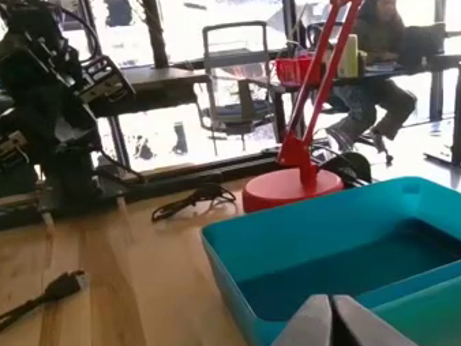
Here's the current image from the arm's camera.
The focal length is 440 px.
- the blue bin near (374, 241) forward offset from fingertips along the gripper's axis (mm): 376
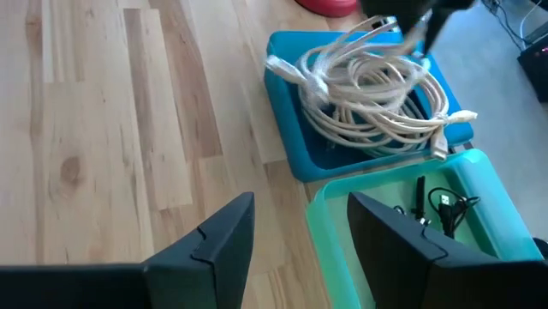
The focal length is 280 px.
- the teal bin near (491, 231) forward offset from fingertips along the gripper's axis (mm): 214
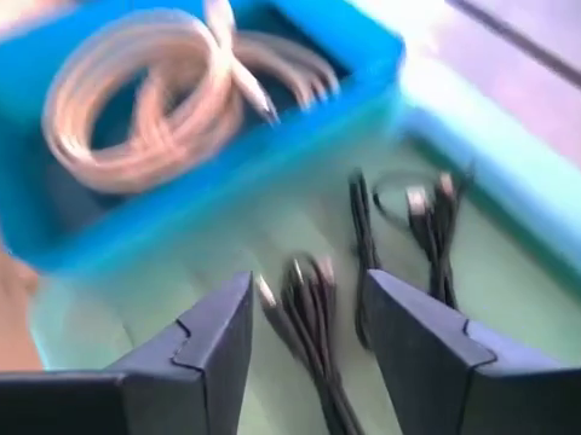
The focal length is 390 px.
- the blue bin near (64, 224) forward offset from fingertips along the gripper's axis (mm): 157
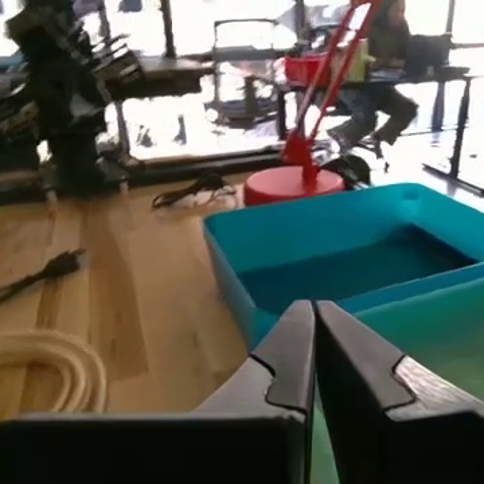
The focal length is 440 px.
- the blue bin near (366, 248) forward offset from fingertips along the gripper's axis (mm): 369
